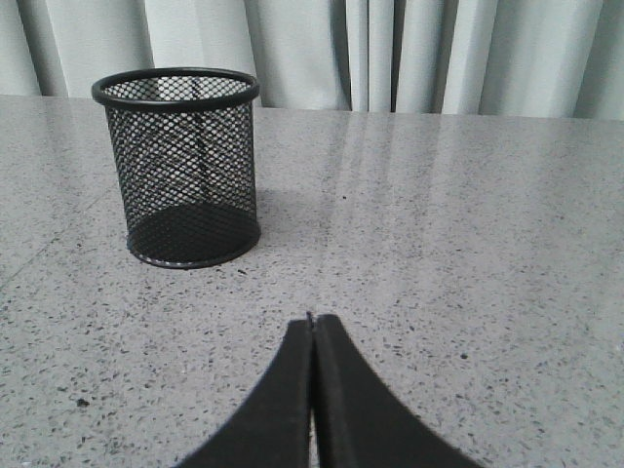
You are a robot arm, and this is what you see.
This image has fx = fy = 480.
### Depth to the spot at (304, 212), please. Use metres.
The camera is 0.342 metres from the spot at (304, 212).

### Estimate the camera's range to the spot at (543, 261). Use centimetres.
It's roughly 28.9 centimetres from the lens.

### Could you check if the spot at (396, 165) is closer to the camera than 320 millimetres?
No

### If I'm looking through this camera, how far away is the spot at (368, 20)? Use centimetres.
The depth is 56.1 centimetres.

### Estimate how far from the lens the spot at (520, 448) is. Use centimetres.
Around 17.7 centimetres.

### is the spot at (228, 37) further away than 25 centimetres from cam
Yes

